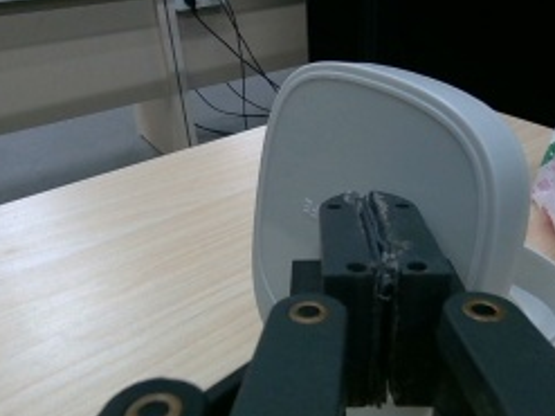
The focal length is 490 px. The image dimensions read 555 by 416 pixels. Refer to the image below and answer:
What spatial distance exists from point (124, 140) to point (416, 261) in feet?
7.635

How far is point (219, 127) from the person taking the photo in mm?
1963

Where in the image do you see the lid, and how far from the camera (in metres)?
(378,142), 0.120 metres

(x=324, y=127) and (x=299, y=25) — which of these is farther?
(x=299, y=25)

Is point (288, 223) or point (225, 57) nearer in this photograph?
point (288, 223)

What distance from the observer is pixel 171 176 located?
0.469 meters

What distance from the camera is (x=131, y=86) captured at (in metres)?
1.633

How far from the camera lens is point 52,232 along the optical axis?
40.0cm

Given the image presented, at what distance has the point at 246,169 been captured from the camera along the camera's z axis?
0.469 metres

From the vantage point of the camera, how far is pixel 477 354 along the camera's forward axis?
0.061 m

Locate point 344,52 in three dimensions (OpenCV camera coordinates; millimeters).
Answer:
(209, -476, 1475)

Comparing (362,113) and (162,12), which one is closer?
(362,113)

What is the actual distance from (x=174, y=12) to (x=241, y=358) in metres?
1.515

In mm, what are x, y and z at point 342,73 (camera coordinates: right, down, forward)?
(17, -35, 125)

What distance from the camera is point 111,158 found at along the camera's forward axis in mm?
2135

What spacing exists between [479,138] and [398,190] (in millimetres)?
31

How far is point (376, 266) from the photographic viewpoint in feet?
0.278

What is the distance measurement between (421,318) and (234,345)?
21.5 cm
